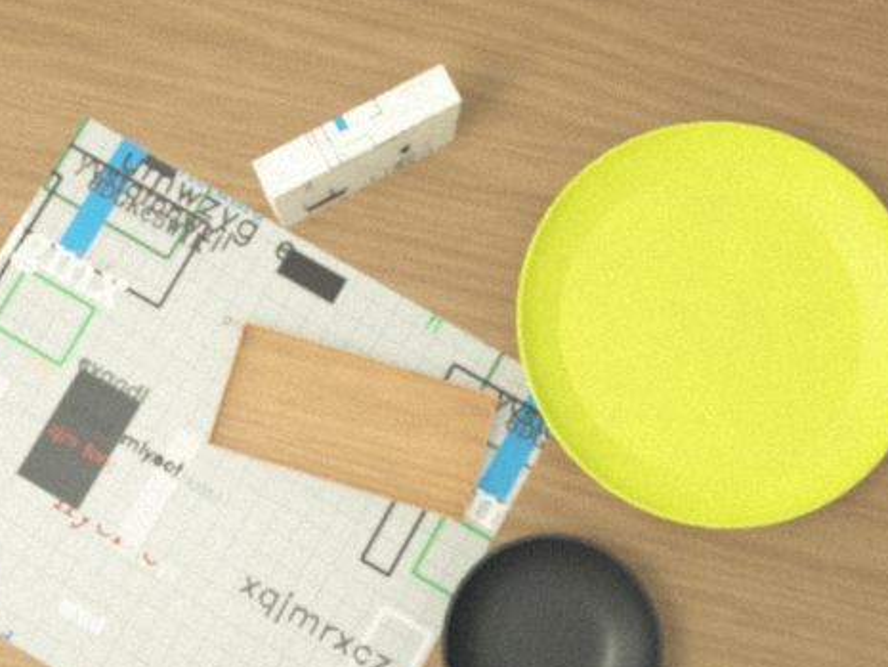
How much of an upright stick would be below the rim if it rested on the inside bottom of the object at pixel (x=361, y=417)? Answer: 9 mm
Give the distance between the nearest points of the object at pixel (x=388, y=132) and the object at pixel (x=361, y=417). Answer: 68 mm
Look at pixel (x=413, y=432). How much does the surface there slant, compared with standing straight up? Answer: 90 deg
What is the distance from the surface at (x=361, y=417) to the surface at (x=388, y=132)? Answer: 193 mm
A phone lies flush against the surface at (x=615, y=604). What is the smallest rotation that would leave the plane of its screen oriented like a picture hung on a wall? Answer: 54 deg
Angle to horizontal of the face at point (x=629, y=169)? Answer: 37 deg
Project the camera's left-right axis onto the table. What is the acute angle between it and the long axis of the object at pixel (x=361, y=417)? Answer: 16 deg
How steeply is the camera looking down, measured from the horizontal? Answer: 83 deg
